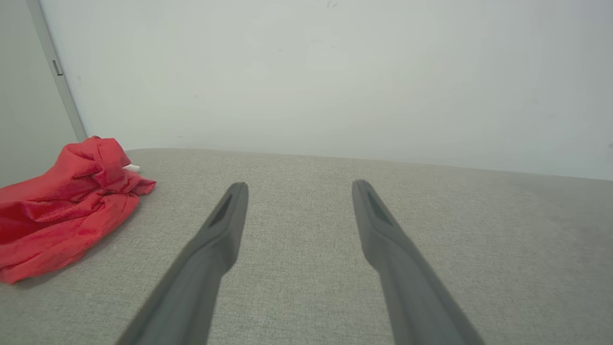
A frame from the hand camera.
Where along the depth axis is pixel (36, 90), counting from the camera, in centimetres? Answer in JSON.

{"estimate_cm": 57.4}

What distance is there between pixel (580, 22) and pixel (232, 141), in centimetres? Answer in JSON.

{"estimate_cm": 82.2}

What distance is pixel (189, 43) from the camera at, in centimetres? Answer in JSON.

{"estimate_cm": 58.3}

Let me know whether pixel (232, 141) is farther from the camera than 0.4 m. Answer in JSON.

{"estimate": true}

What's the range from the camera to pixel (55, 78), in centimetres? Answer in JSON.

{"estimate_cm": 61.4}

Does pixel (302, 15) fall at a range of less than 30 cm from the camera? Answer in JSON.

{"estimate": false}

